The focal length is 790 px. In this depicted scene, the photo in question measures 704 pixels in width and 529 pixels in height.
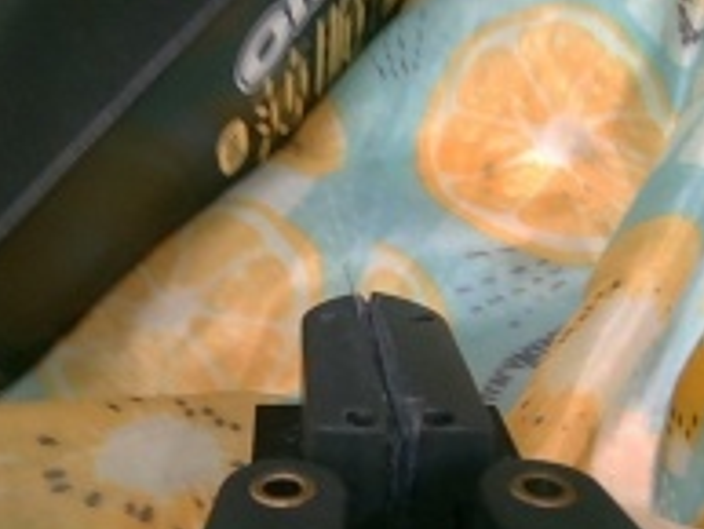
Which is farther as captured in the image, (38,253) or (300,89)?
(300,89)

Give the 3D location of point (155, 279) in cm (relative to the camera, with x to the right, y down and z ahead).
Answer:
(-3.5, 0.3, 13.8)

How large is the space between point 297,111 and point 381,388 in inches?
3.23

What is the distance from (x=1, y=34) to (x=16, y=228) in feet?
0.103

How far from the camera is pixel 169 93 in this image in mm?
117

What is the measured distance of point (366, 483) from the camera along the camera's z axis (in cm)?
7.9

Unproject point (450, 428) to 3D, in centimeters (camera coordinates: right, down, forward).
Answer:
(1.0, 1.6, 7.9)

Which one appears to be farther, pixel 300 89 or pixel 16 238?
pixel 300 89

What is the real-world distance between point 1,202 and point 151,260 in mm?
39

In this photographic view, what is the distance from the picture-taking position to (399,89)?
15.5cm

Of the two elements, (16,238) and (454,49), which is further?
(454,49)

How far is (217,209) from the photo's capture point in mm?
146

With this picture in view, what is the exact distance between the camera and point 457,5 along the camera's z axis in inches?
6.21

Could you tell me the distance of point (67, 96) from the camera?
10.9cm

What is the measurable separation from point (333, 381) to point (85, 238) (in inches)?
2.08

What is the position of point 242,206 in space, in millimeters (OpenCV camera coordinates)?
(-21, -11, 147)

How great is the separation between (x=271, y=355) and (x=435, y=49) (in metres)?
0.067

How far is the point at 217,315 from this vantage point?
0.138 m

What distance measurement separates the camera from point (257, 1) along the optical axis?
12.4 centimetres

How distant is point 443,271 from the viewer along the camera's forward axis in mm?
134
